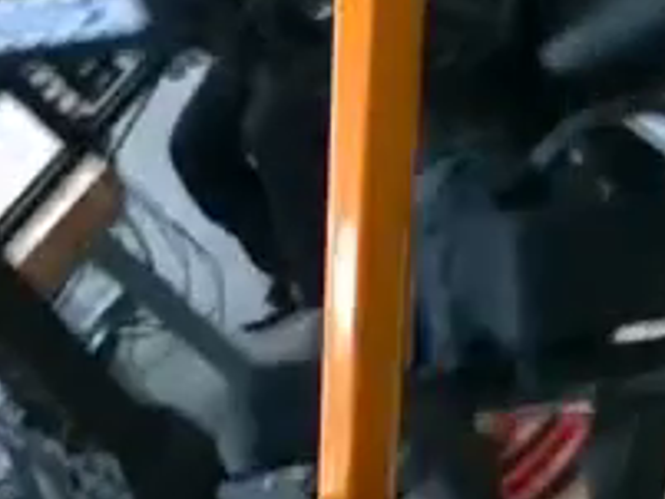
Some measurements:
Q: Camera-to-surface at [1, 8] range? Give it in cm. A rough figure will do.
A: 40 centimetres
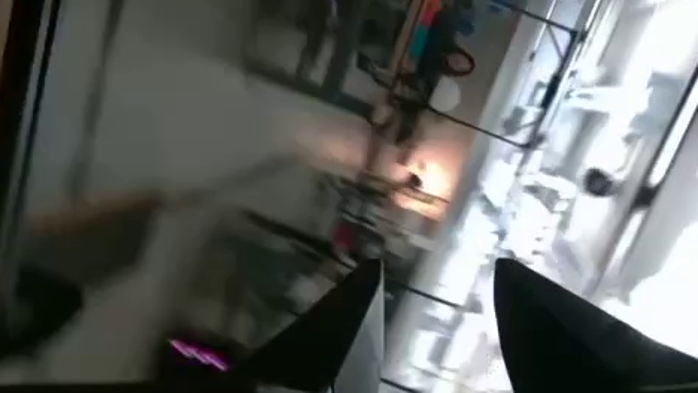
Q: Camera-to-surface at [205, 265] range? Give it in cm. A rough figure will do.
A: 361 centimetres
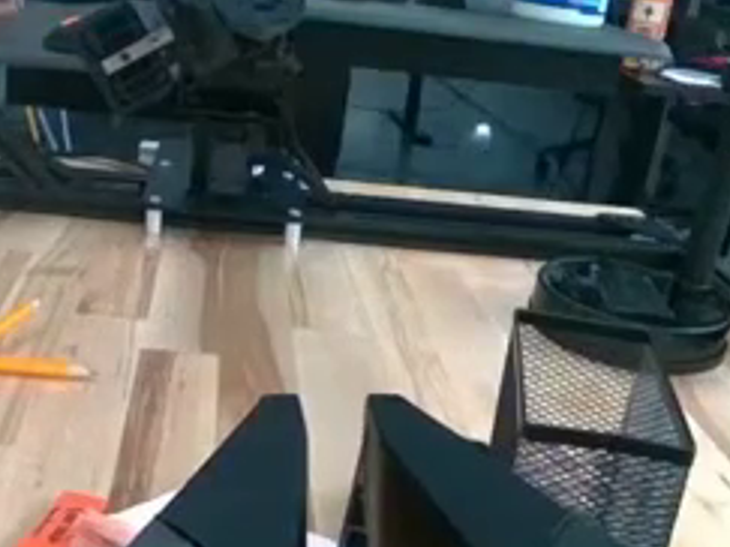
Q: Camera-to-surface at [289, 91] range? Give it in cm. A rough figure will do.
A: 74 centimetres
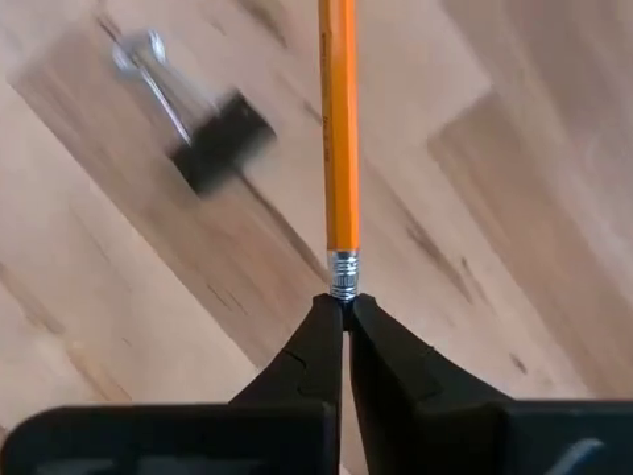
Q: Camera-to-surface at [608, 384] range? Give it in cm. A rough figure will do.
A: 18 centimetres
